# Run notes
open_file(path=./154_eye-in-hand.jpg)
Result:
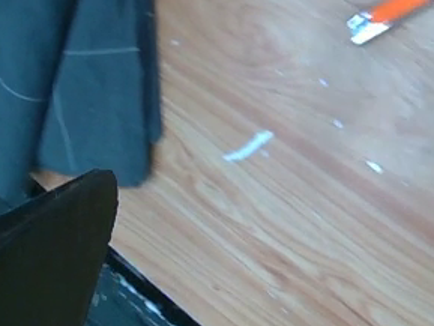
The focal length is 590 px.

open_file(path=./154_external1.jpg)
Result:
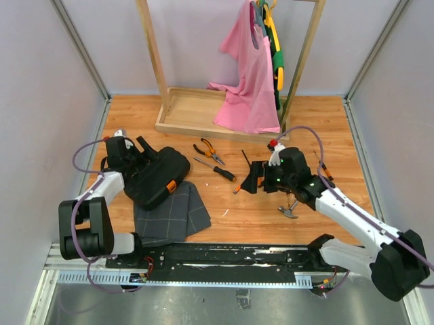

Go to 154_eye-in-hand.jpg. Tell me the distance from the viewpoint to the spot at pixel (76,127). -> It's roughly 36.9 cm from the lens.
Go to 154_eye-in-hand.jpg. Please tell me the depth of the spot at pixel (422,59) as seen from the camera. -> Estimated at 23.6 cm.
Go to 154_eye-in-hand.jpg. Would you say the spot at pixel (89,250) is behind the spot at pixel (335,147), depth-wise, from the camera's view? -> no
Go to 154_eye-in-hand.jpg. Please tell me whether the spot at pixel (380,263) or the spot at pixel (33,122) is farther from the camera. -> Farther: the spot at pixel (33,122)
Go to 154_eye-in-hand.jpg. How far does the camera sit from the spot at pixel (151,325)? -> About 37.2 cm from the camera.
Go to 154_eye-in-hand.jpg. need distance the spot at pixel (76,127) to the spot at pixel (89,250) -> It comes to 23.7 cm.
